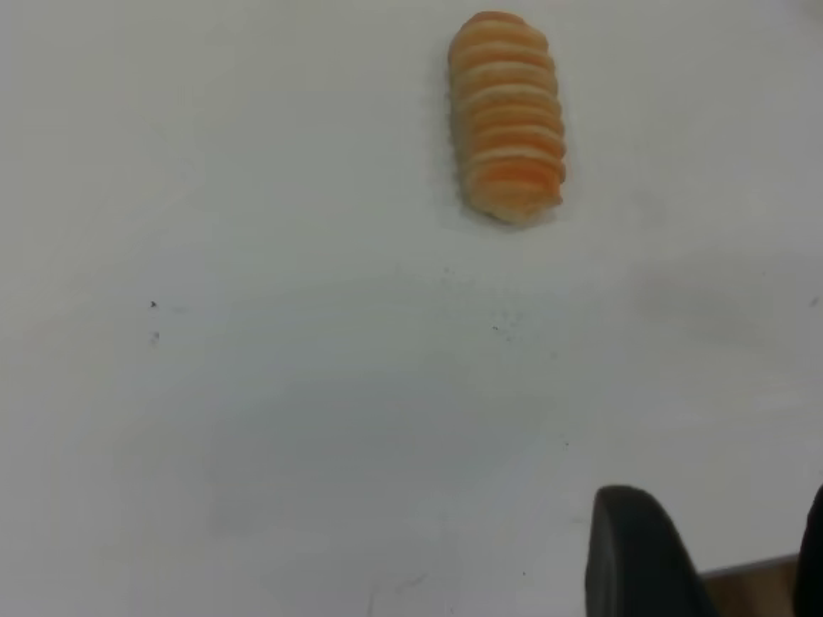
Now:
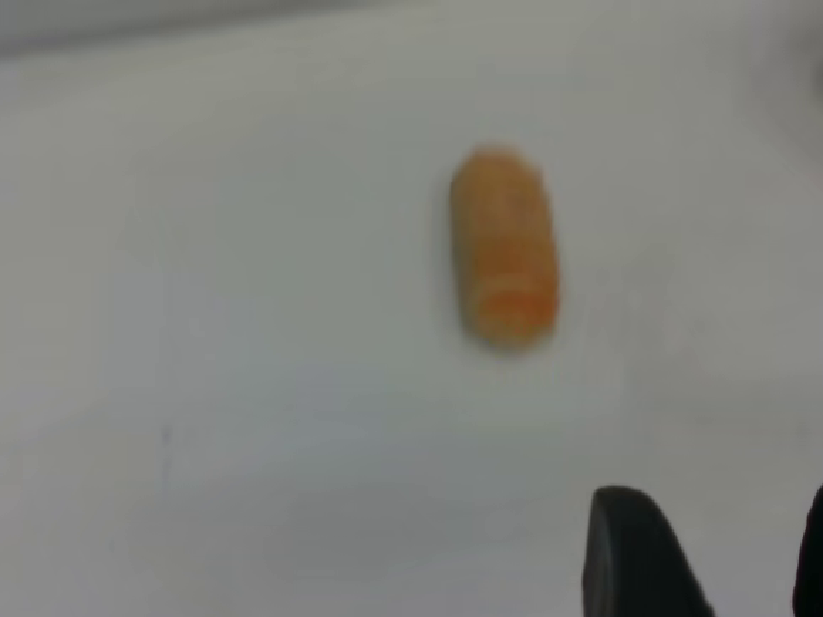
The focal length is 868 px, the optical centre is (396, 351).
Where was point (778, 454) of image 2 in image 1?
[783, 331]
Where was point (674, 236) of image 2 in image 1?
[685, 106]
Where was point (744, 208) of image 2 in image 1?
[759, 76]
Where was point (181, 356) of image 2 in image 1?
[168, 234]
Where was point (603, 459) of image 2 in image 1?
[604, 338]
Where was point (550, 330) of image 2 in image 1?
[553, 206]
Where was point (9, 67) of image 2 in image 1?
out of view
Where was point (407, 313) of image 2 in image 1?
[403, 189]
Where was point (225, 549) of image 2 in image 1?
[219, 428]
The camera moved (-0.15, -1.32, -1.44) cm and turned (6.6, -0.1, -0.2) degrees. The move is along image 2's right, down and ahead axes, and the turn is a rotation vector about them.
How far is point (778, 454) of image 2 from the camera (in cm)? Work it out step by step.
Same point in image 1: (783, 331)
Lens distortion: small
Without the rotation = (783, 331) rotated by (-6.6, 0.1, 0.2) degrees = (786, 433)
Shift in y = 433 - 454 = -21 px
Pixels from centre = 433 - 351 = 82 px
Depth = (focal length * move down - pixels from centre * move ahead) / shift = (868 * (-1.32) - 82 * (-1.44)) / (-21) = (-1145.76 - (-118.08)) / (-21) = -1027.68 / (-21) = 48.9 cm
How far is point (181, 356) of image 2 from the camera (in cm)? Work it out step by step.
Same point in image 1: (168, 234)
Lens distortion: small
Without the rotation = (168, 234) rotated by (-6.6, 0.1, 0.2) degrees = (172, 334)
Shift in y = 334 - 356 = -22 px
Pixels from centre = 334 - 351 = -17 px
Depth = (focal length * move down - pixels from centre * move ahead) / shift = (868 * (-1.32) - (-17) * (-1.44)) / (-22) = (-1145.76 - 24.48) / (-22) = -1170.24 / (-22) = 53.2 cm
